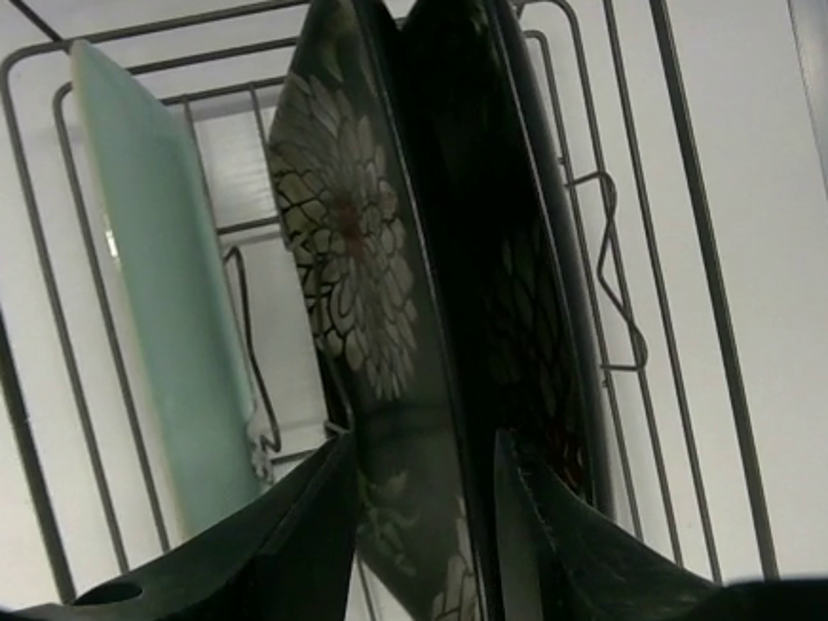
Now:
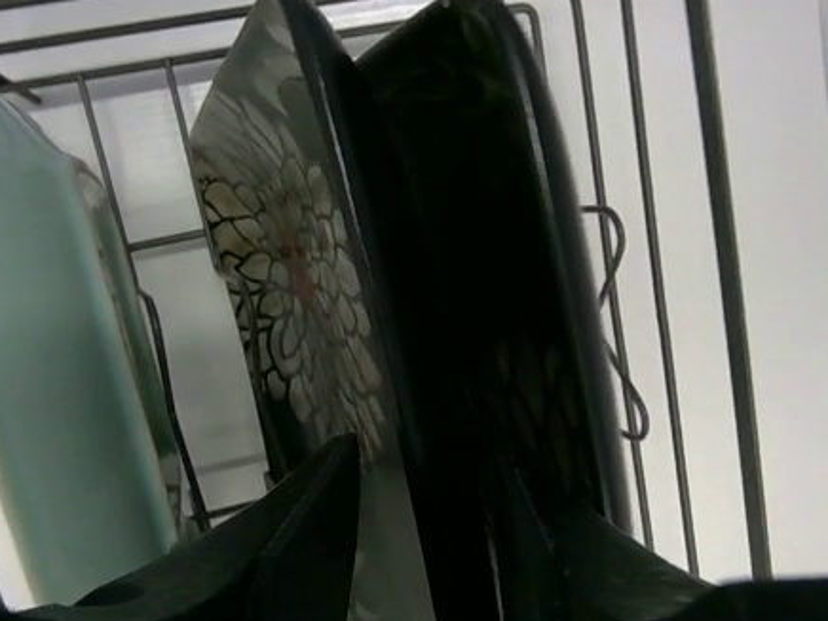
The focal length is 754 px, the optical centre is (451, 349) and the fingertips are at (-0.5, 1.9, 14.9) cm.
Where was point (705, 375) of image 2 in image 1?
[699, 333]
